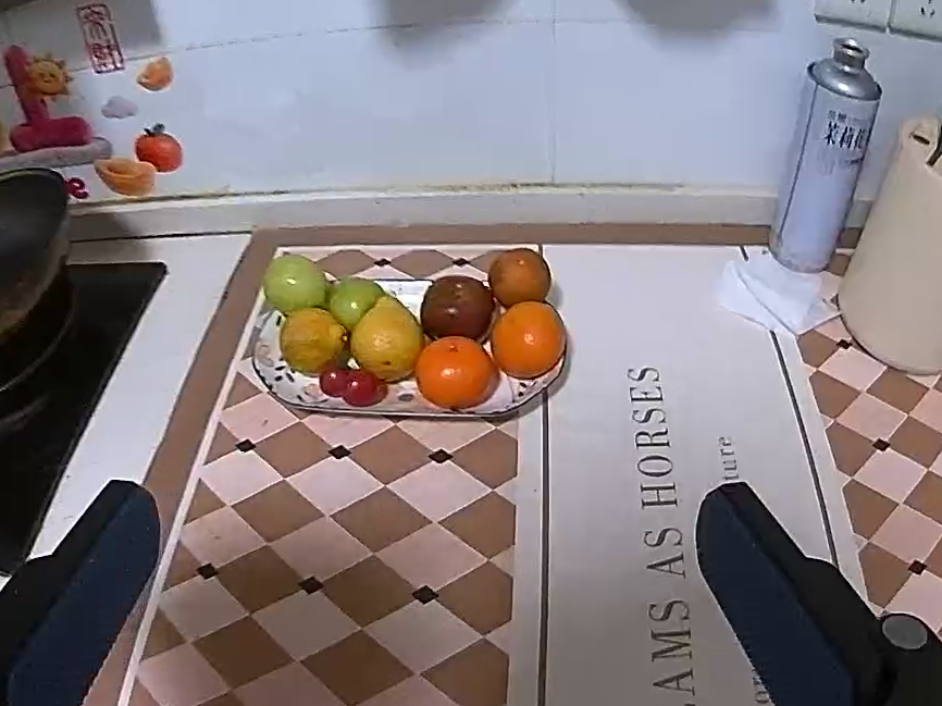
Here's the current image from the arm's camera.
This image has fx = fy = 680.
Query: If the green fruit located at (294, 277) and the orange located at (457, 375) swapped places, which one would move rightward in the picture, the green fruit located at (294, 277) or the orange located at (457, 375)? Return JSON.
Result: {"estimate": "the green fruit"}
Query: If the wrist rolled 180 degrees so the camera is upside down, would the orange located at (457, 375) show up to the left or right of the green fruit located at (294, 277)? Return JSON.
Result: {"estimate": "left"}
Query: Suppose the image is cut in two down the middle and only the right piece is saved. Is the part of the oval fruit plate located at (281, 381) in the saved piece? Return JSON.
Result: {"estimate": "no"}
